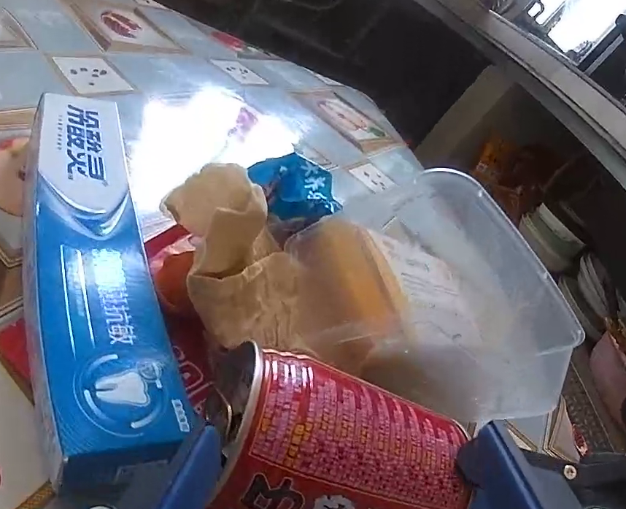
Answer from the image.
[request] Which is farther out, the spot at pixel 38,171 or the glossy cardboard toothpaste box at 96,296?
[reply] the spot at pixel 38,171
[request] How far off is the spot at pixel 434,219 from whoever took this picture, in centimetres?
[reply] 16.5 centimetres
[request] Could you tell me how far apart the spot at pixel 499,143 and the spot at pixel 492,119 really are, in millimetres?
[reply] 71 millimetres
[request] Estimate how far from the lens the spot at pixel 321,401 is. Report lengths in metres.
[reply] 0.124 metres
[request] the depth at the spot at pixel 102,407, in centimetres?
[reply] 11.4 centimetres
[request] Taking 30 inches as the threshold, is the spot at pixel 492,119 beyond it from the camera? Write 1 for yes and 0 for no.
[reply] 1
